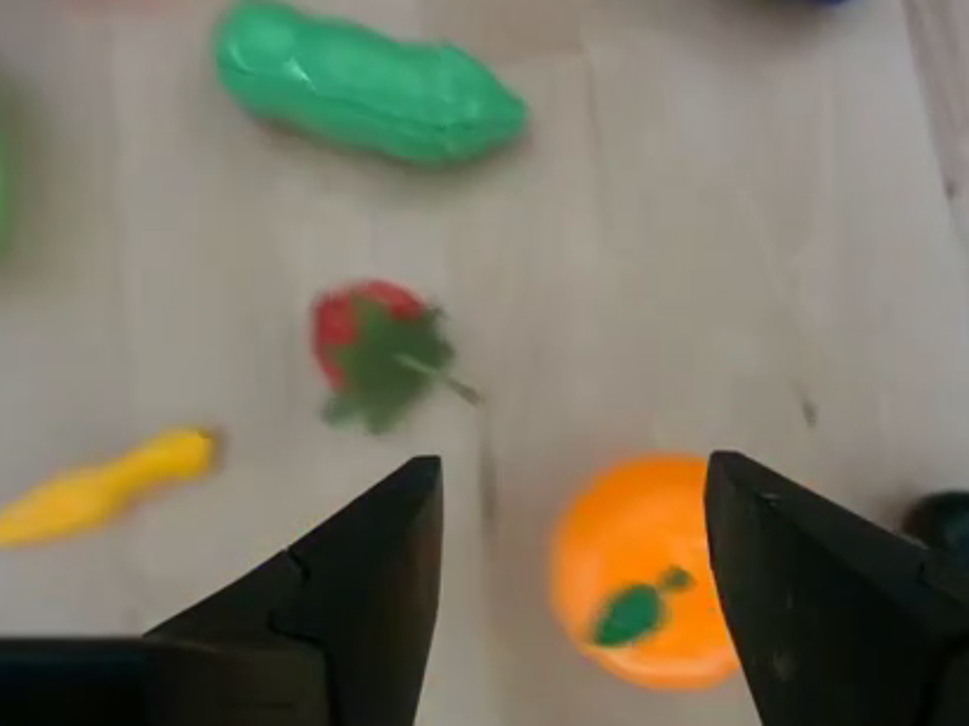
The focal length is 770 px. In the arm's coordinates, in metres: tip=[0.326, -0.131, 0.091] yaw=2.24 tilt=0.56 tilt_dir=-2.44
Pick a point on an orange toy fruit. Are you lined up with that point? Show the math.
Orange toy fruit: at (635, 588)
Spot straight below the gripper: (536, 506)
Gap right in the image ~ 0.019 m
Gap up in the image ~ -0.018 m
Image right, in the arm's axes = (cos(yaw), sin(yaw)) = (cos(2.24), sin(2.24)) = (-0.620, 0.784)
Image up, in the arm's axes = (-sin(yaw), cos(yaw)) = (-0.784, -0.620)
Move = gap right * image right + gap up * image up = 0.019 * (-0.620, 0.784) + (-0.018) * (-0.784, -0.620) = (0.002, 0.026) m
New position = tip + move = (0.326, -0.131) + (0.002, 0.026) = (0.328, -0.105) m
Distance to move = sqrt(0.002**2 + 0.026**2) = 0.026 m
Lined up (within 0.02 m)? 0.026 >= 0.02, so no
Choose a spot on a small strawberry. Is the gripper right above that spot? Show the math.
Small strawberry: at (383, 352)
Spot straight below the gripper: (536, 506)
Gap right in the image ~ -0.036 m
Gap up in the image ~ 0.036 m
Image right, in the arm's axes = (cos(yaw), sin(yaw)) = (cos(2.24), sin(2.24)) = (-0.620, 0.784)
Image up, in the arm's axes = (-sin(yaw), cos(yaw)) = (-0.784, -0.620)
Move = gap right * image right + gap up * image up = -0.036 * (-0.620, 0.784) + 0.036 * (-0.784, -0.620) = (-0.006, -0.051) m
New position = tip + move = (0.326, -0.131) + (-0.006, -0.051) = (0.320, -0.182) m
Distance to move = sqrt((-0.006)**2 + (-0.051)**2) = 0.051 m
Lined up (within 0.02 m)? 0.051 >= 0.02, so no
